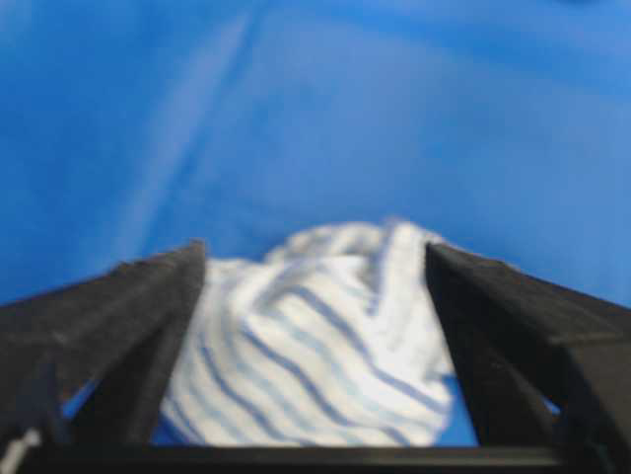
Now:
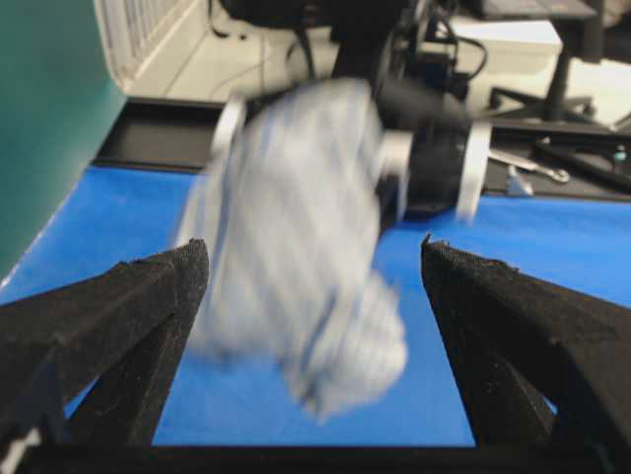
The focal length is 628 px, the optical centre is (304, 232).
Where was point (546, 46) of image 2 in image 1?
out of view
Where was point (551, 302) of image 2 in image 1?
on the gripper
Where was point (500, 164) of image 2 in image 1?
out of view
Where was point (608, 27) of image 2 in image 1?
out of view
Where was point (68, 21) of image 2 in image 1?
out of view
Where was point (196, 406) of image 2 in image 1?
[256, 185]
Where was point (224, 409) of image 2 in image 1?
[291, 195]
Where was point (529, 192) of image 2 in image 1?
out of view
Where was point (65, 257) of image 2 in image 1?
out of view
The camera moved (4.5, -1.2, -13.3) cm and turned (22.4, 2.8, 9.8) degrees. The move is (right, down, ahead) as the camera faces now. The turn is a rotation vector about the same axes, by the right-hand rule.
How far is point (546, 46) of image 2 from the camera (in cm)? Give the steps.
Same point in image 1: out of view, so can't triangulate
Estimated depth ≈ 129.7 cm
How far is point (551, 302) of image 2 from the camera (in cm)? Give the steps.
Same point in image 1: it moves with the camera, so can't triangulate
Estimated depth ≈ 11.1 cm
